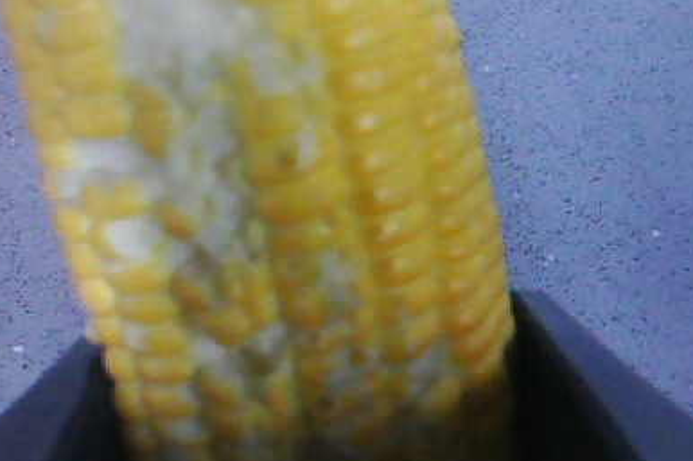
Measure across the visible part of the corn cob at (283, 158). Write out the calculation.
Actual size ≈ 4.5 cm
Edge pixels: (55, 218), (472, 110)
Apparent size = √((472 − 55)² + (218 − 110)²) = 431 px
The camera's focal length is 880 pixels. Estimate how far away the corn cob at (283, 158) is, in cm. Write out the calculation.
Distance from the camera = focal length × actual size / apparent size = 880 × 4.5 / 431 = 9.2 cm
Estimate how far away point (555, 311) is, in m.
0.109
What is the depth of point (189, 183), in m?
0.090
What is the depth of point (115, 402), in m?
0.102
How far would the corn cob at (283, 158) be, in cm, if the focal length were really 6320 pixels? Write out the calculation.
Distance from the camera = focal length × actual size / apparent size = 6320 × 4.5 / 431 = 66.0 cm
